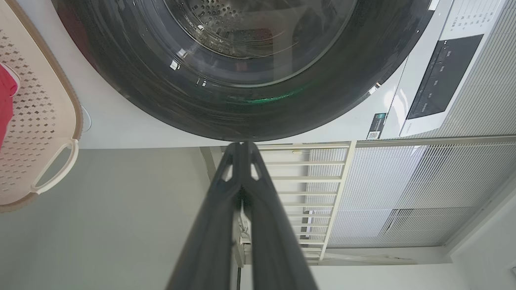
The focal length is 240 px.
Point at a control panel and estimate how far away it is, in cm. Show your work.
Position in the image: (439, 80)
Opposite edges: (421, 116), (461, 37)
Span in pixels = √((461 − 421)² + (116 − 37)²) = 89 px
Real span ≈ 13.1 cm
Depth = focal length × real span ÷ span in pixels = 240 × 13.1 ÷ 89 = 35.3 cm
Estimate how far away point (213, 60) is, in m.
0.423
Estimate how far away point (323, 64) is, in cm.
38.2
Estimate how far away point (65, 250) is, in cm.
60.0
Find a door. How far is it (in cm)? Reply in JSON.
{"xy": [123, 64], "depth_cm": 37.2}
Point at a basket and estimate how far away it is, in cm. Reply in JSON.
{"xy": [48, 100], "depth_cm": 42.9}
